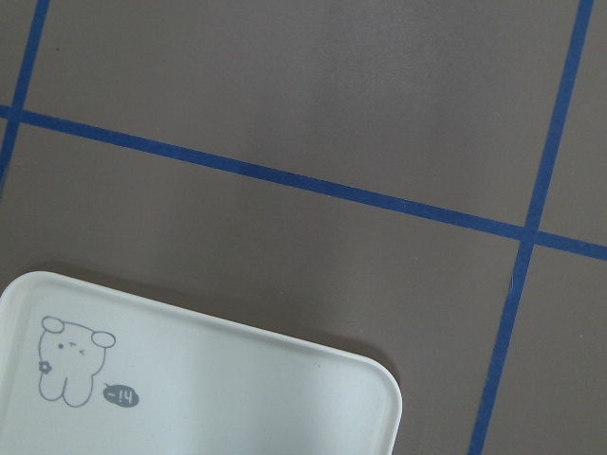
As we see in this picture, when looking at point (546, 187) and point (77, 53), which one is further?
point (77, 53)

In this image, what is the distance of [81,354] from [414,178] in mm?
285

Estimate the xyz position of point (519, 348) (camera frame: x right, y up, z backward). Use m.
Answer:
(0.157, -0.089, -0.319)

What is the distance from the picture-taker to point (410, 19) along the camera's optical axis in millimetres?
324

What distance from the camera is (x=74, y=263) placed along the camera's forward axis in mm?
338

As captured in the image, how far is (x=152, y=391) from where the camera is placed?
33.1 centimetres

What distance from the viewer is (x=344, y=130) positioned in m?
0.326

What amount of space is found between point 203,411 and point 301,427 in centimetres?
7.4

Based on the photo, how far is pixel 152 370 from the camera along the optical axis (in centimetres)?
33.1

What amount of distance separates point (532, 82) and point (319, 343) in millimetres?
248

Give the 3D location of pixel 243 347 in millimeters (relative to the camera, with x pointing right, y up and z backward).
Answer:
(-45, -91, -327)

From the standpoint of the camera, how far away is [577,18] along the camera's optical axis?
31.7 centimetres

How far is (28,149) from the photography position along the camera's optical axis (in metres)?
0.340

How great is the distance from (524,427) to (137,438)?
0.945 ft

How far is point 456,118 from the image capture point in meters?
0.322

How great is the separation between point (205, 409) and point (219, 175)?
0.580ft

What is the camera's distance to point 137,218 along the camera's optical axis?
1.100ft

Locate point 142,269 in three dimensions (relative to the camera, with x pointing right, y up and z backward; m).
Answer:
(-0.123, -0.033, -0.335)

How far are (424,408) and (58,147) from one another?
34.1cm
